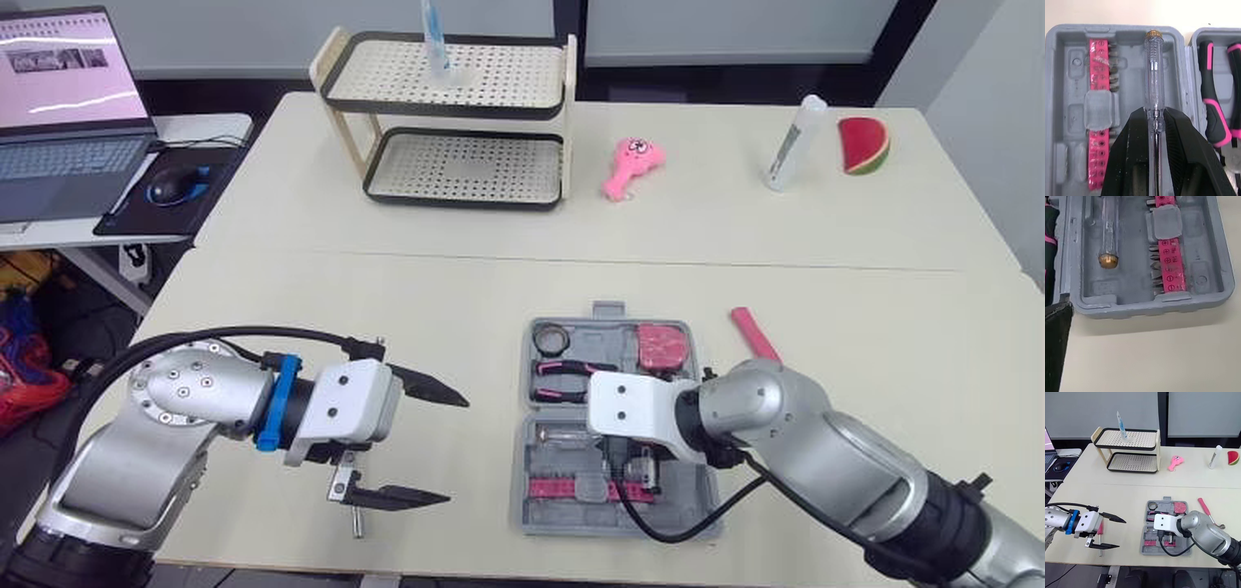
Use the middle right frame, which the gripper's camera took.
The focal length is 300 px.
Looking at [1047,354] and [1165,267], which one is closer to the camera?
[1047,354]

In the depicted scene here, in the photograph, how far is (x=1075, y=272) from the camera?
227 mm

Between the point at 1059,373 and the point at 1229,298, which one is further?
the point at 1229,298

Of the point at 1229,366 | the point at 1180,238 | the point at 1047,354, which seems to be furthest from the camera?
the point at 1180,238

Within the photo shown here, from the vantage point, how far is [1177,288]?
0.712ft

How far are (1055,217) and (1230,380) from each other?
0.618 ft

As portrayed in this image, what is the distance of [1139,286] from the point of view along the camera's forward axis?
0.235m

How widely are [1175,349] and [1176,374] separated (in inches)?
0.69

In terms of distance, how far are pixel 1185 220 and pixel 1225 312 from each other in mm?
88

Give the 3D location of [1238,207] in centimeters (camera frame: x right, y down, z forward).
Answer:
(8.4, -7.6, 25.9)

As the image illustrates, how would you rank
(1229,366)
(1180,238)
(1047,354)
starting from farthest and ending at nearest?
(1180,238)
(1229,366)
(1047,354)

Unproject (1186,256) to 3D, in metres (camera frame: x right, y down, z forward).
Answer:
(0.036, -0.030, 0.243)

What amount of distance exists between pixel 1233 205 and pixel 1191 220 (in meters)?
0.040

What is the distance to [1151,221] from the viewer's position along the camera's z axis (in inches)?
9.62

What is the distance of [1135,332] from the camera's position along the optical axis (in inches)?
8.87

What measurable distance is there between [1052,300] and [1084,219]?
0.073m

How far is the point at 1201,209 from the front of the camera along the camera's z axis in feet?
0.844

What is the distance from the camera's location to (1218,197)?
0.267m

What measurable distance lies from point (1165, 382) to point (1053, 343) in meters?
0.140

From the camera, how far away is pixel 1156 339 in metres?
0.221

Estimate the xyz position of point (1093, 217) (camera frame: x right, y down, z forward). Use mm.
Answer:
(-42, -65, 256)

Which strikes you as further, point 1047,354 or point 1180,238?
point 1180,238
